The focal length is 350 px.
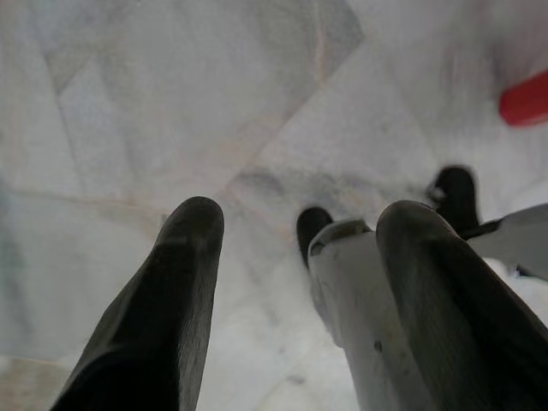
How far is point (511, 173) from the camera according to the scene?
0.607m

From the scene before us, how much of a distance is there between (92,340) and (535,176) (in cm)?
73.7

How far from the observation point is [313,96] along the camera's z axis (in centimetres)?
59.9

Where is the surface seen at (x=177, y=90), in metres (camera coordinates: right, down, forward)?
(-0.171, -0.196, 0.603)

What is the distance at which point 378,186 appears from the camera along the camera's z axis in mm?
612

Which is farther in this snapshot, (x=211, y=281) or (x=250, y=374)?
(x=250, y=374)

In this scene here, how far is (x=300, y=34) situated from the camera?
1.938ft

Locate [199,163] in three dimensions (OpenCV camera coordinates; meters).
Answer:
(-0.136, -0.069, 0.613)

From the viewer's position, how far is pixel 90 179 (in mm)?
615

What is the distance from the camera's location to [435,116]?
599 mm

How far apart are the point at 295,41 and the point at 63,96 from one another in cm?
41.5

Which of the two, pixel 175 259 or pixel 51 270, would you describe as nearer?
pixel 175 259

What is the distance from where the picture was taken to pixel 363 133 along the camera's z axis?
60.4cm

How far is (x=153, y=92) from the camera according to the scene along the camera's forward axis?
1.981 feet

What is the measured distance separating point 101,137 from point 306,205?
379mm

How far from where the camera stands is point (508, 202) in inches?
24.11

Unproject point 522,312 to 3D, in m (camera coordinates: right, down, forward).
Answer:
(0.043, 0.019, 0.061)

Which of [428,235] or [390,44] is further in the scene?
[390,44]

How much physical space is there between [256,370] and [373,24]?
0.644 meters

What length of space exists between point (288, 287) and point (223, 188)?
21.1 centimetres

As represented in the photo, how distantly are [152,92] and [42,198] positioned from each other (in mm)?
274
